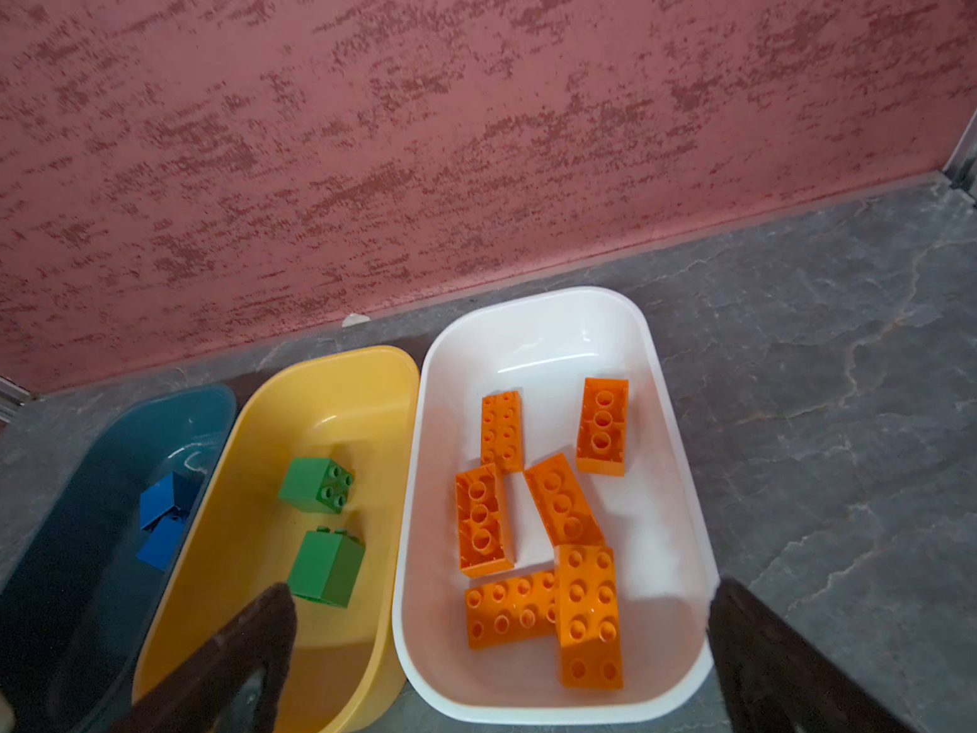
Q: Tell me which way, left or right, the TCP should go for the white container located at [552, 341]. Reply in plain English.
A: To reach the white container located at [552, 341], the hand has to go right.
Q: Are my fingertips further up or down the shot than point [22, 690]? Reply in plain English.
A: The fingertips are further up in the shot.
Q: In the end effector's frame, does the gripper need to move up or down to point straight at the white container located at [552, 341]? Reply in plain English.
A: In the gripper's own frame, pointing straight at the white container located at [552, 341] requires the gripper to move down.
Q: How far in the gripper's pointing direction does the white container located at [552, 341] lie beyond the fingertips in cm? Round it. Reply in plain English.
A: The forward offset of the white container located at [552, 341] from the gripper's fingertips along the approach axis is 26 centimetres.
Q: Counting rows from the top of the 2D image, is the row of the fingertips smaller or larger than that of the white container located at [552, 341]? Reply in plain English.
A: The row number is larger for the fingertips.
